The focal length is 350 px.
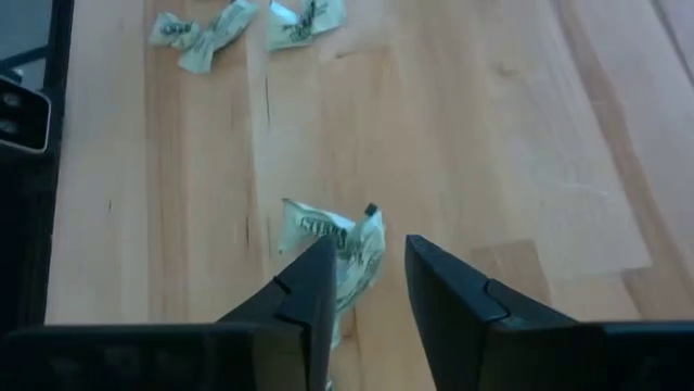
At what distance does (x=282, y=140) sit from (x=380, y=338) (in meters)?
0.118

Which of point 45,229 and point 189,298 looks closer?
point 189,298

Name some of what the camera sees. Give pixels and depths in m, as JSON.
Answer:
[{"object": "crumpled Stevia packet", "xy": [362, 255], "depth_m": 0.162}]

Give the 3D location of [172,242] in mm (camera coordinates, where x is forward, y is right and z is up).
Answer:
(203, -99, -29)

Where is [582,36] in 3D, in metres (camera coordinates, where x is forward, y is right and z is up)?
(0.181, 0.123, 0.081)

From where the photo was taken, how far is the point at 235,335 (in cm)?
3.4

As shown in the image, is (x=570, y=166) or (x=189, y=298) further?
(x=189, y=298)

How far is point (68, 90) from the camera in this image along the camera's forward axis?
0.825 ft

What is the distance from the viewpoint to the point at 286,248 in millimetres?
186

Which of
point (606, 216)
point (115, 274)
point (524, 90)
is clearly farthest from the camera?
point (115, 274)

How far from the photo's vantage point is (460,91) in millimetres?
188

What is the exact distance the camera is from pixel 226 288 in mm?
189

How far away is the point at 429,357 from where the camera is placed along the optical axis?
8.8 centimetres

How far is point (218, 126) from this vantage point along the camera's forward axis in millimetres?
216

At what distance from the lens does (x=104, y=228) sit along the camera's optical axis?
0.706 feet

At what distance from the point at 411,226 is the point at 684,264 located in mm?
114

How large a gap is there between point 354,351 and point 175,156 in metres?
0.155

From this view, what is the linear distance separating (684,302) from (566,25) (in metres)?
0.141
